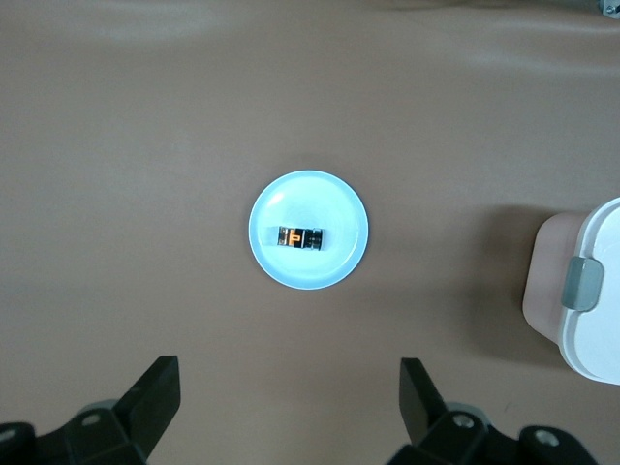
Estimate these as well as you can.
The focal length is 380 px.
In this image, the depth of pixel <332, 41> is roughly 58.4cm.
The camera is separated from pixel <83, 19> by 57.9cm.
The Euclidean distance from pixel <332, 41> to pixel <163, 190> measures 35.6cm.
